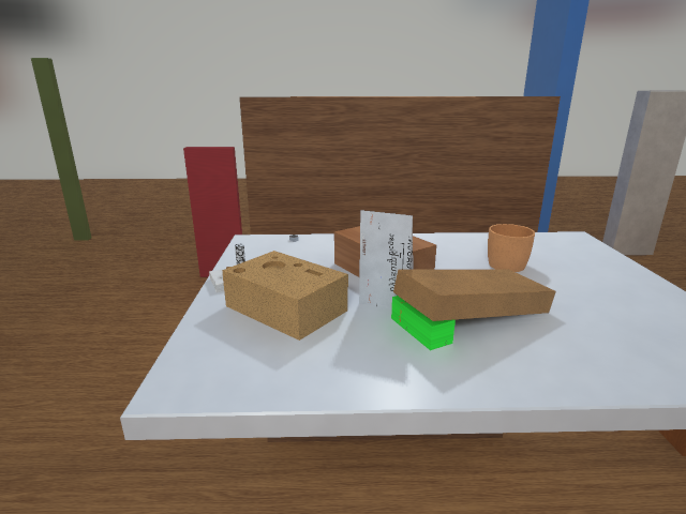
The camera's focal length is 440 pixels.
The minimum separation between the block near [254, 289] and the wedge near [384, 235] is 2.6 cm.
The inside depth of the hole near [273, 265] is 0.7 cm.
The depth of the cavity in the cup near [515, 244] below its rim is 5.2 cm.
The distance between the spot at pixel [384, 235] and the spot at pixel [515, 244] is 24.4 cm.
